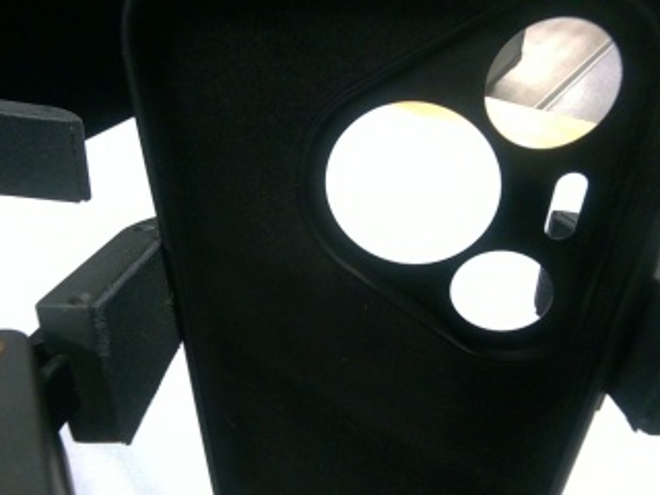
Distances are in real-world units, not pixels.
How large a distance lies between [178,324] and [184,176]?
0.093 feet

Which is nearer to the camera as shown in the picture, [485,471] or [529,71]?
[485,471]

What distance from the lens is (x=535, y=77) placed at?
1.877m

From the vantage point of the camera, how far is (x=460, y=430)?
0.259 ft

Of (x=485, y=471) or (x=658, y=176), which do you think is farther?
(x=485, y=471)

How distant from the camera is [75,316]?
0.062m

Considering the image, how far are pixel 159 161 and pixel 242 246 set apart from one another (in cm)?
1.8

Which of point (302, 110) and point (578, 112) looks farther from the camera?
point (578, 112)

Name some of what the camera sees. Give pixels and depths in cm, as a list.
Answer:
- case (310, 341): 7.5 cm

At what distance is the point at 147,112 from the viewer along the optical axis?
0.213 feet

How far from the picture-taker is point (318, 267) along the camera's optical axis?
70 mm

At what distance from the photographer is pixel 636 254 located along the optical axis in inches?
2.59

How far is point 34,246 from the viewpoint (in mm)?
321

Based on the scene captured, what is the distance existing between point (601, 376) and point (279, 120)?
2.61 inches

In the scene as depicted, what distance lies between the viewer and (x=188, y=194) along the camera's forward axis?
0.228 feet

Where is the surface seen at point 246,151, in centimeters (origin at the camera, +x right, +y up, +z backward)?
(-1.2, 1.4, -6.6)

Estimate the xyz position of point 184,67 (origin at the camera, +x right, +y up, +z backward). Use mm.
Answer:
(-20, 25, -62)

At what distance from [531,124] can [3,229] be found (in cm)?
45.3
